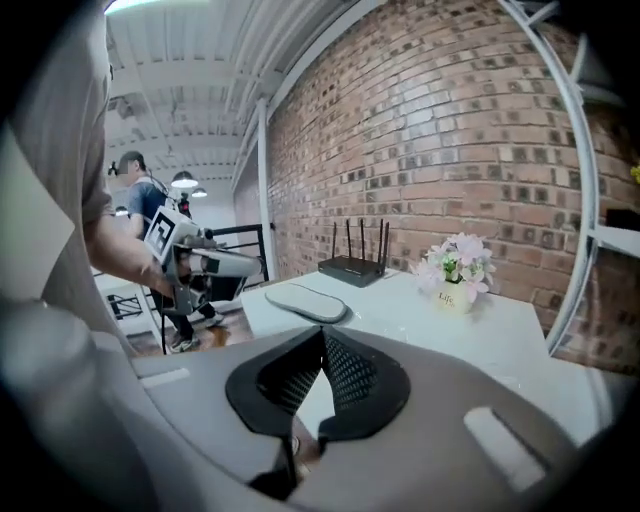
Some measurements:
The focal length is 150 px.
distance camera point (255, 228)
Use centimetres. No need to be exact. Approximately 172 cm.
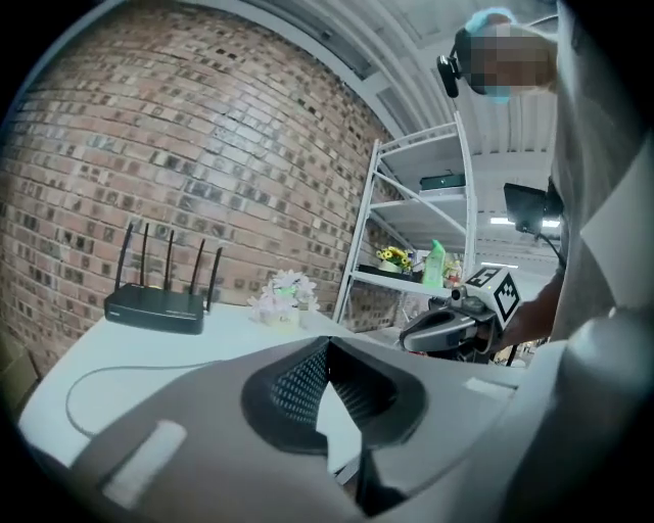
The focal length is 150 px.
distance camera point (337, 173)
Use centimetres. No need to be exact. Approximately 82 cm.
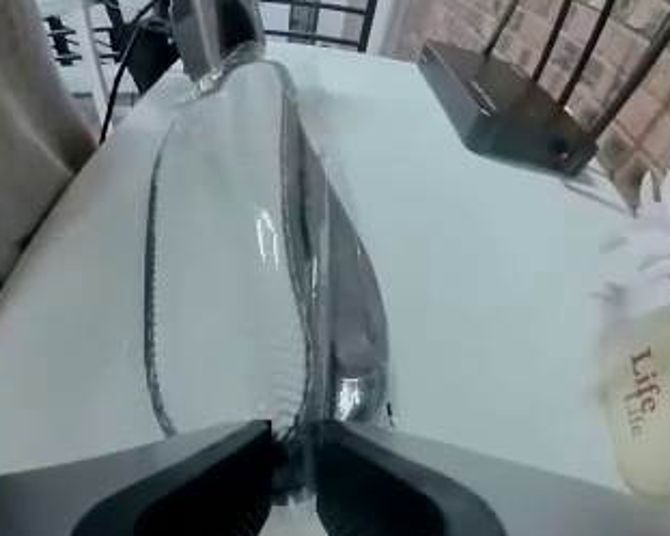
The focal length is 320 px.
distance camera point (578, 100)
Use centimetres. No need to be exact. Approximately 44 cm.
